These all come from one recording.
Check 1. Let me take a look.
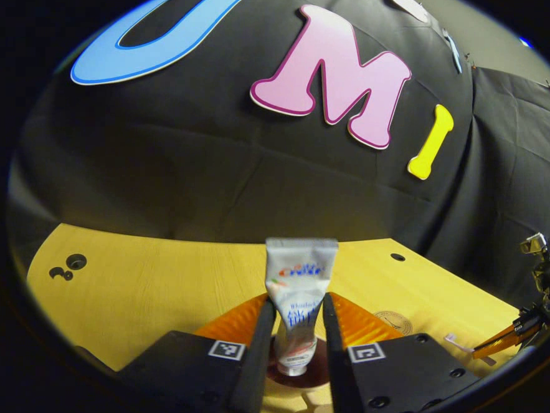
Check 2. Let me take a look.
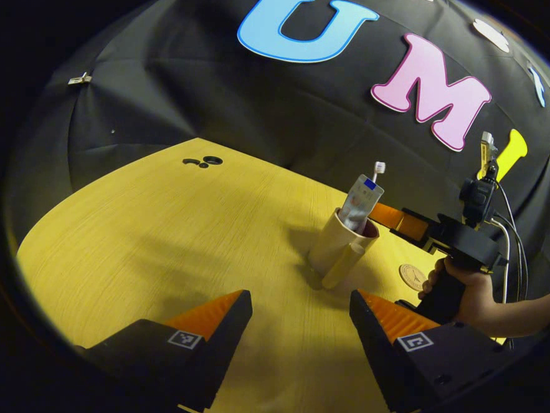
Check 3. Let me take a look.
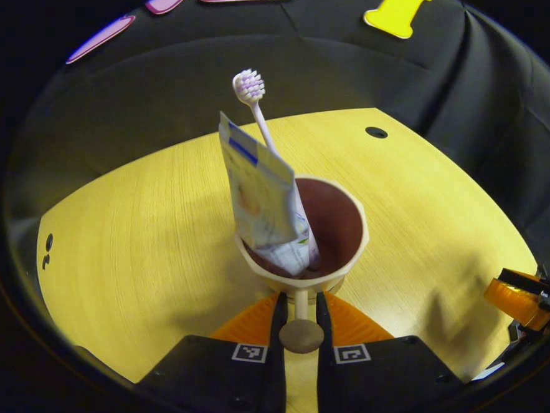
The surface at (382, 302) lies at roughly 17.3 centimeters from the camera.
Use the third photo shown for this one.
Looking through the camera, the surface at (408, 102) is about 41.9 centimeters away.
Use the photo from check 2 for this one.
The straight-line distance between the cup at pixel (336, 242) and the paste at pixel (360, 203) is 6.5 centimeters.
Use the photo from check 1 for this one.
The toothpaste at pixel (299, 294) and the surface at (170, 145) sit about 29.0 centimeters from each other.
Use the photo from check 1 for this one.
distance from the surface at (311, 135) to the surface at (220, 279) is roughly 32.4 centimeters
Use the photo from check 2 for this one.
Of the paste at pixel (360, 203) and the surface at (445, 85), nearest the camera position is the paste at pixel (360, 203).
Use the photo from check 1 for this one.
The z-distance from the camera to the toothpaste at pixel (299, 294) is 11.2 centimeters.
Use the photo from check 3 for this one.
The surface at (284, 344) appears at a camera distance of 7.4 centimeters.
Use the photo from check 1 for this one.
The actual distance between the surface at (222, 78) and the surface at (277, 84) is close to 8.9 centimeters.
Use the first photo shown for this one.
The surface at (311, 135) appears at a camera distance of 33.4 centimeters.
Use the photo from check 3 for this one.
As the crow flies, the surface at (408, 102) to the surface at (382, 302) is 60.3 centimeters.
